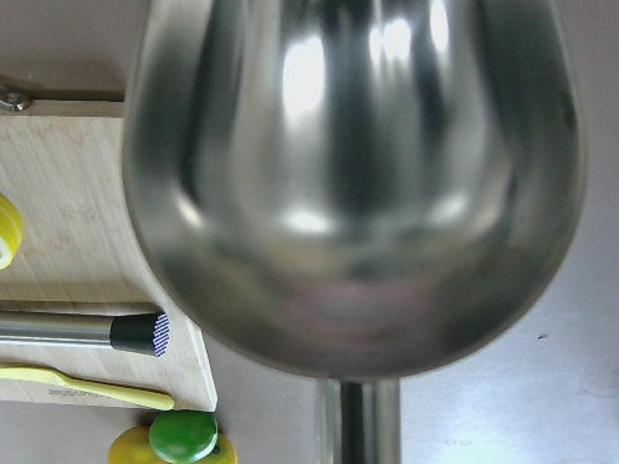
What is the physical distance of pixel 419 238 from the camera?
0.403ft

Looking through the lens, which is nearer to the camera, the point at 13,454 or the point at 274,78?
the point at 274,78

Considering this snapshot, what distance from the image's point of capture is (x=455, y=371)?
1.611 ft

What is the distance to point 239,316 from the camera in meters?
0.12

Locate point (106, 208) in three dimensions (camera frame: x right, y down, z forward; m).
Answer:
(-0.125, -0.015, 0.353)

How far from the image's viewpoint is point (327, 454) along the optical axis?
11.3 cm

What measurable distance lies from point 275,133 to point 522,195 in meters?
0.06

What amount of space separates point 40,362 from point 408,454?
379 millimetres

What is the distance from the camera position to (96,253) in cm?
38.4

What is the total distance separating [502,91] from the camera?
0.14 meters

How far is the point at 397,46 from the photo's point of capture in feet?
0.44

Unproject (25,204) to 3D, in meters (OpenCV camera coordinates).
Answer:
(-0.176, -0.017, 0.354)

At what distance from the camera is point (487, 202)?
13.1cm

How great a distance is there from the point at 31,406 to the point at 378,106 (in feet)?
1.94

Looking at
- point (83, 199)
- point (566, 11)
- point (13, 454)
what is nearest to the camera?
point (566, 11)

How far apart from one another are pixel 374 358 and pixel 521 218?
0.05 meters

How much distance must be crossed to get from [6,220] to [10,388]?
249 millimetres

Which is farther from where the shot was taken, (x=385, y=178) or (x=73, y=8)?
(x=73, y=8)

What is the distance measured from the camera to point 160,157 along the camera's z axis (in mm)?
132

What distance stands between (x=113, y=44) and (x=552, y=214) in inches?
9.19

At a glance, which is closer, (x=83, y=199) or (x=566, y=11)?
(x=566, y=11)

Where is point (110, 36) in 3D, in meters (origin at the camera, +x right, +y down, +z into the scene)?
(-0.100, -0.098, 0.289)

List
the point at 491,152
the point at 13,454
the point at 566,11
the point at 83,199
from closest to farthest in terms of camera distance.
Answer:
the point at 491,152 → the point at 566,11 → the point at 83,199 → the point at 13,454
